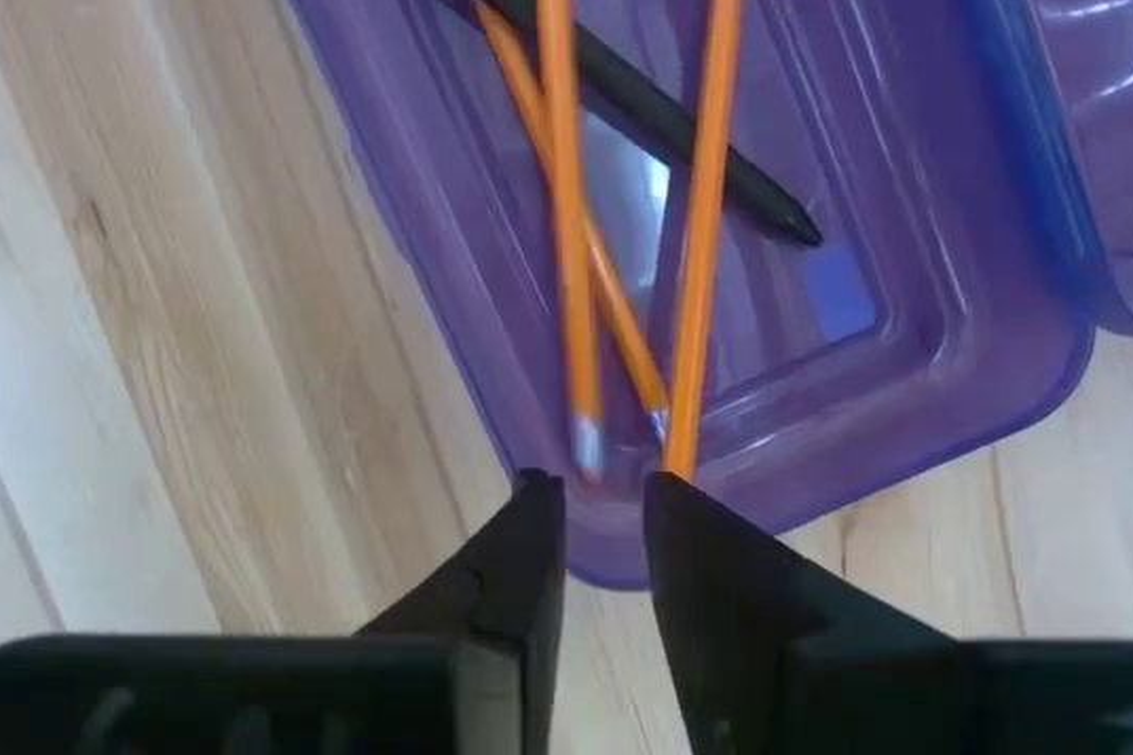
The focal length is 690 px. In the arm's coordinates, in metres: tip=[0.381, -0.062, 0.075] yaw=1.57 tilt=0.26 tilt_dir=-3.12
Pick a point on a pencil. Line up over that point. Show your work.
Pencil: pixel (573, 248)
Where the gripper would land: (581, 418)
Offset right in the picture ≈ -0.003 m
Offset up in the picture ≈ 0.045 m
Picture right, in the arm's axes = (cos(yaw), sin(yaw)) = (cos(1.57), sin(1.57)) = (0.001, 1.000)
Picture up, in the arm's axes = (-sin(yaw), cos(yaw)) = (-1.000, 0.001)
Move = offset right · picture right + offset up · picture up = -0.003 · (0.001, 1.000) + 0.045 · (-1.000, 0.001) = (-0.045, -0.003) m
Goal = tip + move = (0.381, -0.062) + (-0.045, -0.003) = (0.336, -0.065) m
Length of the move = √((-0.045)² + (-0.003)²) = 0.045 m
Already lined up (within 0.02 m)? 0.045 ≥ 0.02, so no
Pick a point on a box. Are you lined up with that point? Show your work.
Box: pixel (960, 335)
Where the gripper would land: (581, 418)
Offset right in the picture ≈ 0.104 m
Offset up in the picture ≈ 0.023 m
Picture right, in the arm's axes = (cos(yaw), sin(yaw)) = (cos(1.57), sin(1.57)) = (0.001, 1.000)
Picture up, in the arm's axes = (-sin(yaw), cos(yaw)) = (-1.000, 0.001)
Move = offset right · picture right + offset up · picture up = 0.104 · (0.001, 1.000) + 0.023 · (-1.000, 0.001) = (-0.023, 0.104) m
Goal = tip + move = (0.381, -0.062) + (-0.023, 0.104) = (0.358, 0.042) m
Length of the move = √((-0.023)² + 0.104²) = 0.107 m
Lined up (within 0.02 m)? 0.107 ≥ 0.02, so no
